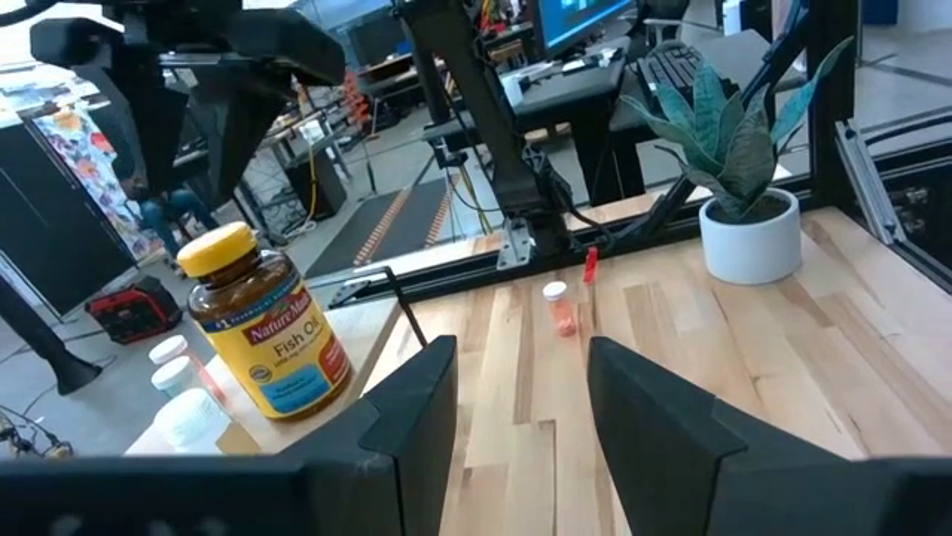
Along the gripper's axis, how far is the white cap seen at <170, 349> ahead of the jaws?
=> Around 23.4 centimetres
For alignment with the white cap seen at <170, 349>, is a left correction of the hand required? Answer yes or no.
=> Yes
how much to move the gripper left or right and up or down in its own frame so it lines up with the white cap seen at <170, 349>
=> 25.4 centimetres to the left, 12.9 centimetres down
